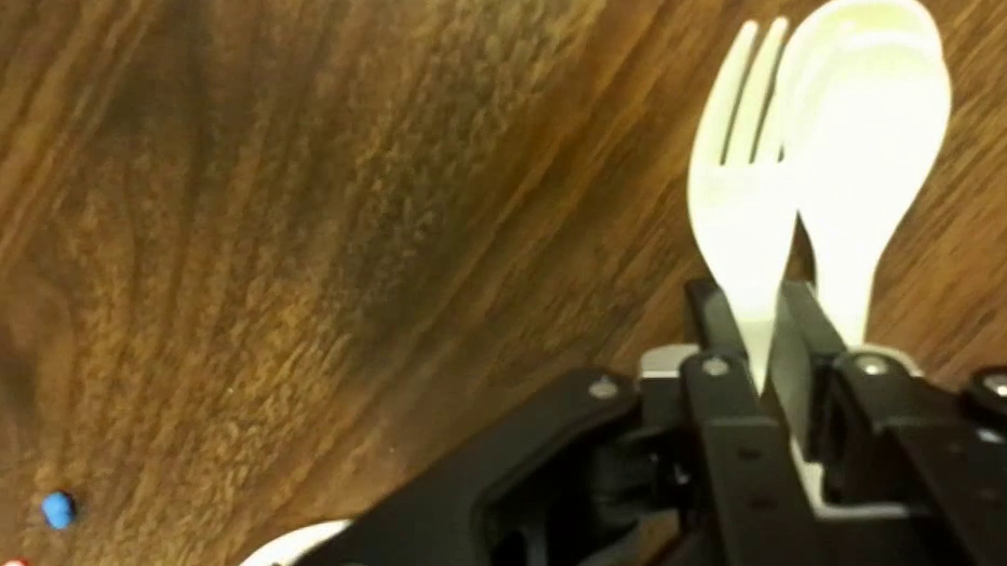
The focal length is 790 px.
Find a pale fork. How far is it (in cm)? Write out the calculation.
Pixel: (740, 212)
Opposite edges: (689, 209), (796, 203)
Size in the image = √((796 - 689)² + (209 - 203)²) = 107 px
Actual size ≈ 2.5 cm
Distance from the camera = focal length · actual size / size in the image = 790 · 2.5 / 107 = 18.5 cm
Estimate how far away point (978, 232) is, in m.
0.205
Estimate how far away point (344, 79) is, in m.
0.180
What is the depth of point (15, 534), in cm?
21.8
